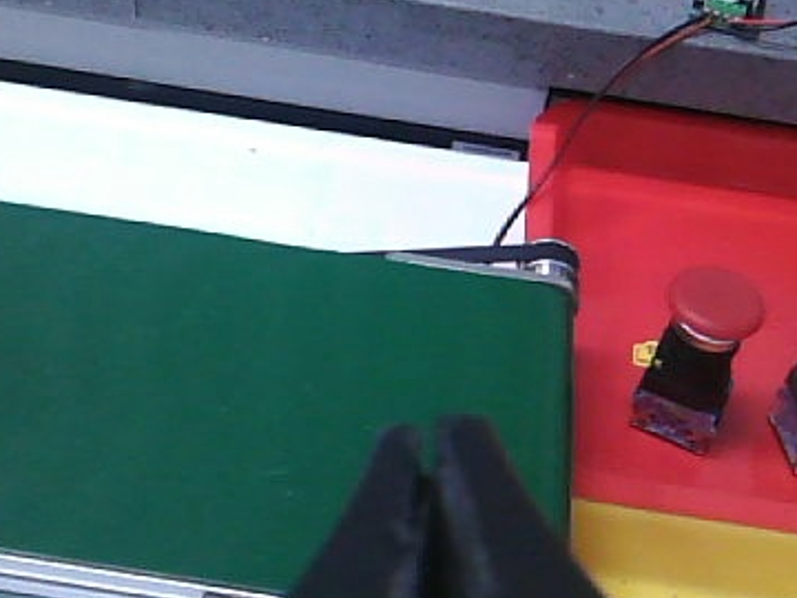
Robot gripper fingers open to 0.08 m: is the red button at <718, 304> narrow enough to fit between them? Yes
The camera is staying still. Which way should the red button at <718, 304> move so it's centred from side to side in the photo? left
